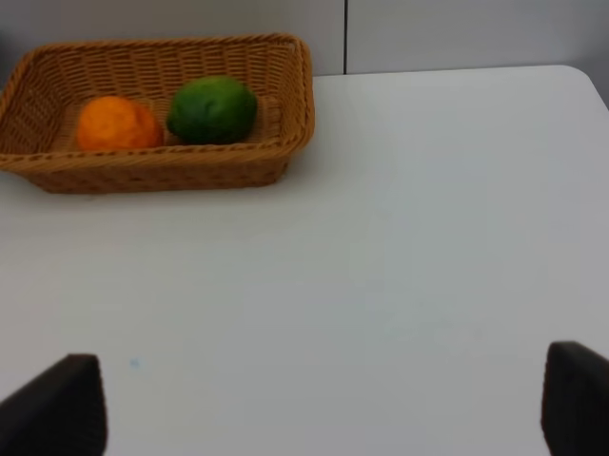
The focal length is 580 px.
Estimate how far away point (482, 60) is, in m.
0.678
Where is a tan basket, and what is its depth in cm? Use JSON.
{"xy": [143, 174], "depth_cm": 52.0}
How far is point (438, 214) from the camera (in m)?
0.524
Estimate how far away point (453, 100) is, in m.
0.643
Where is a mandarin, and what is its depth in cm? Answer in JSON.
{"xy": [117, 124], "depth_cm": 50.6}
